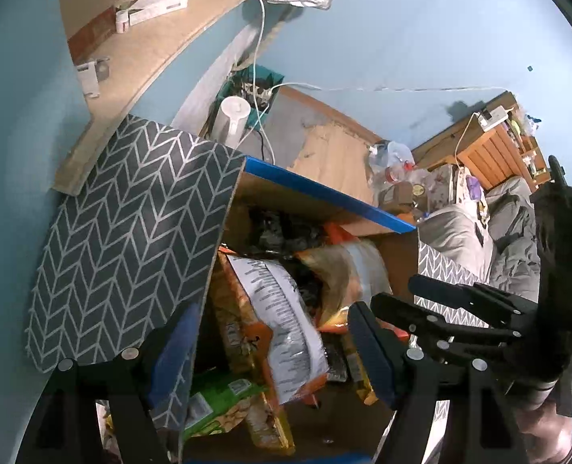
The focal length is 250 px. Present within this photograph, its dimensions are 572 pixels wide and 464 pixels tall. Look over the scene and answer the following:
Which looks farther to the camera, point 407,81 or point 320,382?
point 407,81

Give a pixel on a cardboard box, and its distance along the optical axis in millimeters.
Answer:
[325,193], 243 millimeters

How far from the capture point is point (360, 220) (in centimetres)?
28.4

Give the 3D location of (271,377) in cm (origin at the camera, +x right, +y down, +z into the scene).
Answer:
(-1.0, 11.4, 16.8)

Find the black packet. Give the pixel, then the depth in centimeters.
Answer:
[281,229], 27.8 centimeters

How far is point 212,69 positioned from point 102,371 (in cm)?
90.3

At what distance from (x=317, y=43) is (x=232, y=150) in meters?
1.02

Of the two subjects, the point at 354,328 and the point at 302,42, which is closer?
the point at 354,328

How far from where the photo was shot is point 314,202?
0.26m

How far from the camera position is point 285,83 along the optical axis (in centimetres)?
118.5

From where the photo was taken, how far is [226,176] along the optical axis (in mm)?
314

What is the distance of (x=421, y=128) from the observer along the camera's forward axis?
1.22 meters

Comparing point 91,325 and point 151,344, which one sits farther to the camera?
point 91,325

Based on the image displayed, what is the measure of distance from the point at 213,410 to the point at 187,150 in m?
0.30

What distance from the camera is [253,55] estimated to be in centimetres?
91.5

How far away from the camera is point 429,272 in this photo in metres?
0.43

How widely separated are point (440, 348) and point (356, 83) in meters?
1.35

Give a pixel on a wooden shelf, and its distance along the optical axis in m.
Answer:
(144, 65), 0.265 m

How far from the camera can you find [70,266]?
20.9cm

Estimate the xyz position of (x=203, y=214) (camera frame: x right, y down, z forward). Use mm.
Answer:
(-102, -22, 293)
